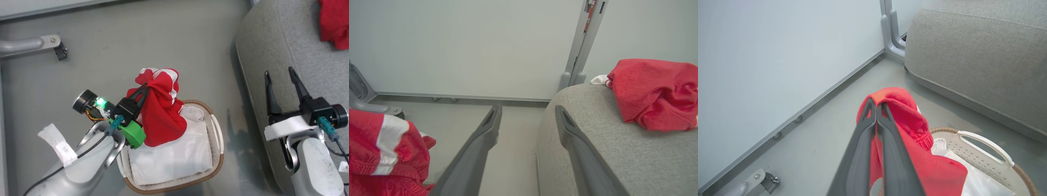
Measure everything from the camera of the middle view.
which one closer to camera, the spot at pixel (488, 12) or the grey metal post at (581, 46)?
the spot at pixel (488, 12)
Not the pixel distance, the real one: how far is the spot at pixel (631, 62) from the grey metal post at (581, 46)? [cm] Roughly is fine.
31 cm
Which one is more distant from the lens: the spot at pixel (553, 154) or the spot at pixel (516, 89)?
the spot at pixel (516, 89)
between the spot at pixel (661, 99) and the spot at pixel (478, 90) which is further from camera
the spot at pixel (478, 90)
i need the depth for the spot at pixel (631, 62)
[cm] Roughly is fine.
23 cm
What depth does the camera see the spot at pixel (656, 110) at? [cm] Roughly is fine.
18 cm
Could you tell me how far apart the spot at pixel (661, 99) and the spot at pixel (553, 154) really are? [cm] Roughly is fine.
19 cm
